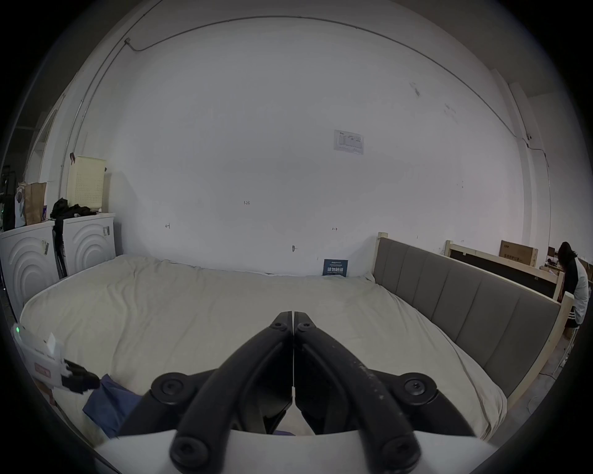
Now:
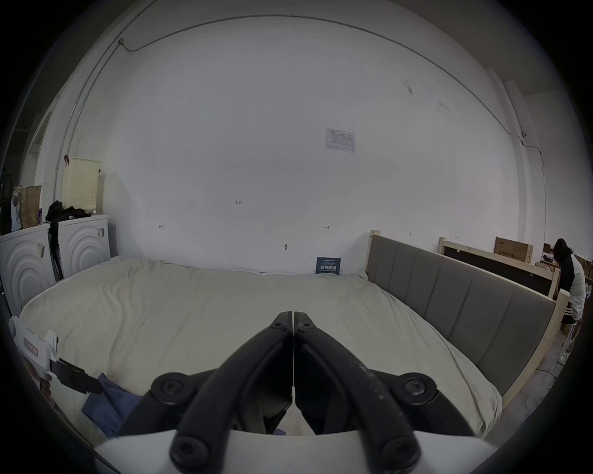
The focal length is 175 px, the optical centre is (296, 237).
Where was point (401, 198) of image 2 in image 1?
[408, 200]
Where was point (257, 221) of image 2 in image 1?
[264, 222]
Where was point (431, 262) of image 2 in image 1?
[439, 265]
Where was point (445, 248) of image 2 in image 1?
[451, 251]
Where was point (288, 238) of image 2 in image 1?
[295, 239]
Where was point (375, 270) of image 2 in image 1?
[383, 272]
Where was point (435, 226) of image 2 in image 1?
[441, 229]
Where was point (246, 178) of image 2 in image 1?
[254, 179]
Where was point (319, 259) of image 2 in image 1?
[326, 261]
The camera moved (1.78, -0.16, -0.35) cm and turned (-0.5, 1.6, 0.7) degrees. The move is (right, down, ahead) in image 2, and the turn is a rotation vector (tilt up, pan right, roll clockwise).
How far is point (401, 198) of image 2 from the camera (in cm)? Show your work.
Match in image 1: (408, 200)
Lens distortion: too large to triangulate
Estimated depth: about 120.4 cm
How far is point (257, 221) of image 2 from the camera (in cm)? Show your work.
Match in image 1: (264, 222)
Lens distortion: small
With the camera's turn undone = (264, 222) rotated by (0.5, -1.6, -0.7) degrees = (259, 221)
Shift in x = 259 - 257 = 2 px, too small to triangulate
Estimated depth: about 114.0 cm
